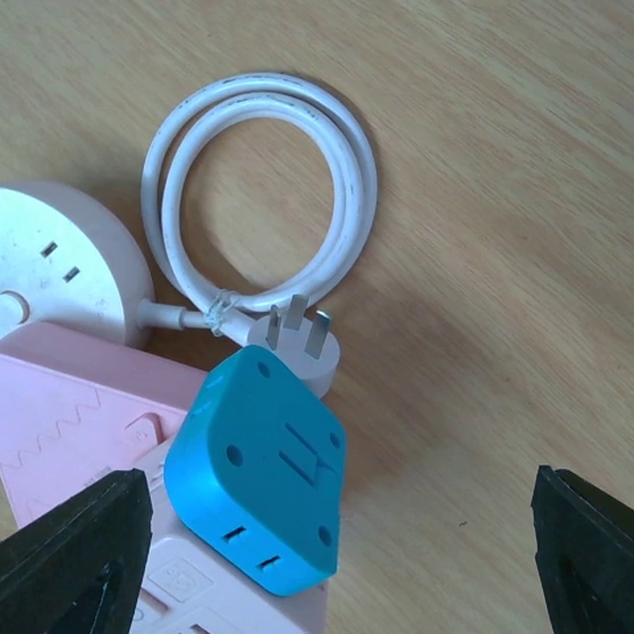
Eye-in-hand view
**The blue plug block — how wide is it in reality? Give it in cm. No need to be exact. Spell it out.**
six centimetres

**I need to know which of the pink socket strip and the blue plug block is farther from the camera.**
the pink socket strip

**What distance separates the round white socket from the camera? Give it in cm. No need to be exact. Spell it out.**
twenty-one centimetres

